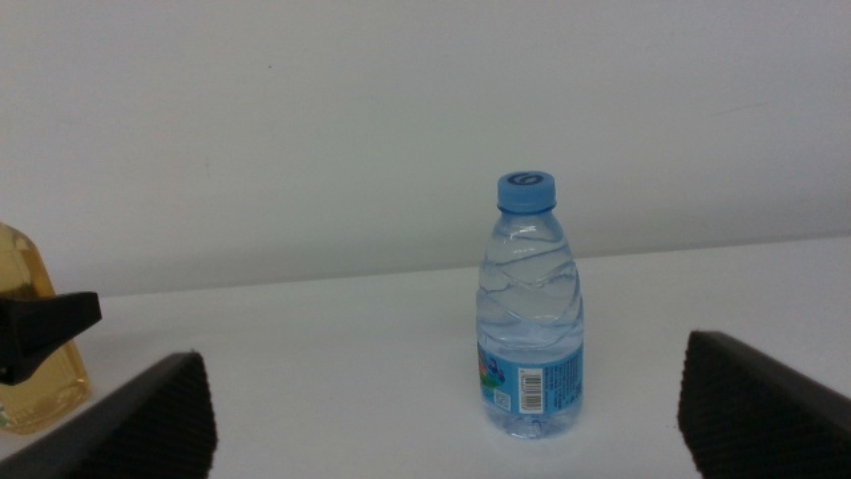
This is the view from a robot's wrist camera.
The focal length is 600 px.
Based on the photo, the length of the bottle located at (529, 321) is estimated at 0.162 meters.
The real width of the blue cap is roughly 0.030 meters.
